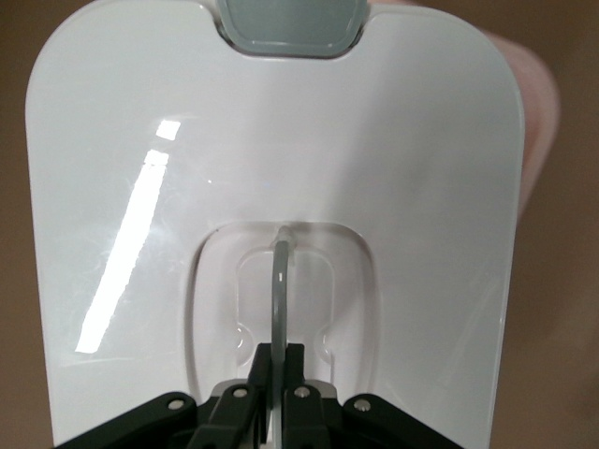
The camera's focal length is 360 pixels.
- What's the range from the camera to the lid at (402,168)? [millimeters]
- 174mm
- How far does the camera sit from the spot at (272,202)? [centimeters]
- 17.6cm
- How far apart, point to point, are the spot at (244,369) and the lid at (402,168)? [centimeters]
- 13.0cm
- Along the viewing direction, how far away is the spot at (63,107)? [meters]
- 0.158m
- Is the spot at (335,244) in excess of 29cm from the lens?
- no
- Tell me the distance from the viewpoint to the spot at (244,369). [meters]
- 0.190m
